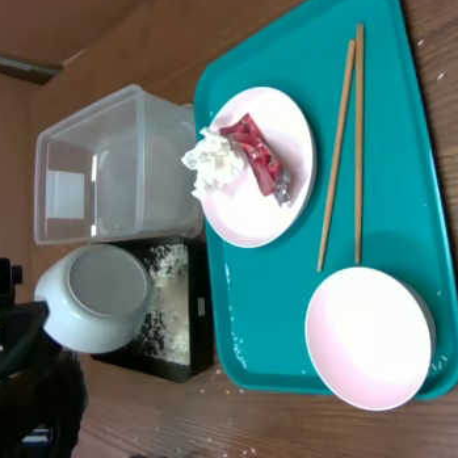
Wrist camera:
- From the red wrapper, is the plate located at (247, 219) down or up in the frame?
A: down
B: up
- A
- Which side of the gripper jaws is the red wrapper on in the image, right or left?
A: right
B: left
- B
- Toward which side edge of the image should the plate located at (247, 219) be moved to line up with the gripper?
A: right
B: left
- A
